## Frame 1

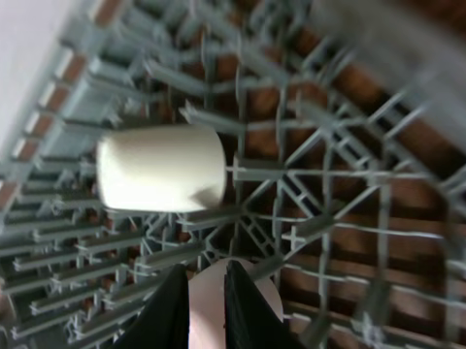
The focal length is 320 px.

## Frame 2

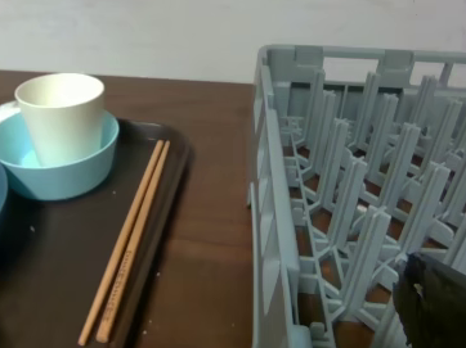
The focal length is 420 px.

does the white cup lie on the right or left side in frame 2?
left

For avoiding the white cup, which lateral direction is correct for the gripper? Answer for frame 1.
right

